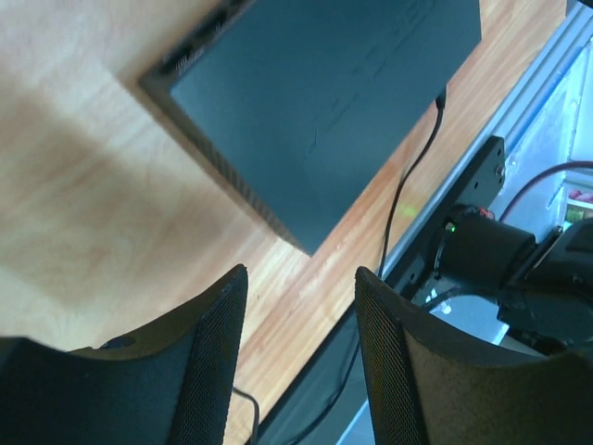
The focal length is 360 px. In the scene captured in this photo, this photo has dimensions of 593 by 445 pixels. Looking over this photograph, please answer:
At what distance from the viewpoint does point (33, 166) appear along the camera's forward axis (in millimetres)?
107

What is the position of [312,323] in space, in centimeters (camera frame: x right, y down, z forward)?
(0.7, 6.6, 24.2)

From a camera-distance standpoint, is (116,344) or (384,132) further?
(384,132)

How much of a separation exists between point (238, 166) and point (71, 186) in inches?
2.12

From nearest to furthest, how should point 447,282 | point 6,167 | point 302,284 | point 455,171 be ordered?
point 6,167, point 302,284, point 455,171, point 447,282

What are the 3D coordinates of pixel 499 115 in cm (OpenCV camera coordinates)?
(17.6, -9.8, 31.9)

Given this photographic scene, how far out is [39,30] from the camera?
9.6 centimetres

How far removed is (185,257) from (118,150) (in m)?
0.053

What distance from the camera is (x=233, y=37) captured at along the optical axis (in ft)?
0.350

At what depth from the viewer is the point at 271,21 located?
0.370 ft

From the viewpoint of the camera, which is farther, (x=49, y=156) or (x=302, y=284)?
(x=302, y=284)

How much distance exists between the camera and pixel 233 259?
174 millimetres

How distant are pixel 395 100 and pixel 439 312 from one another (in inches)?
11.20

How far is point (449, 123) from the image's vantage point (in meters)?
0.265

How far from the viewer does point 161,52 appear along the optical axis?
0.118m

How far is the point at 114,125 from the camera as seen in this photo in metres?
0.117

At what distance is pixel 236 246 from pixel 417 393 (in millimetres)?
118
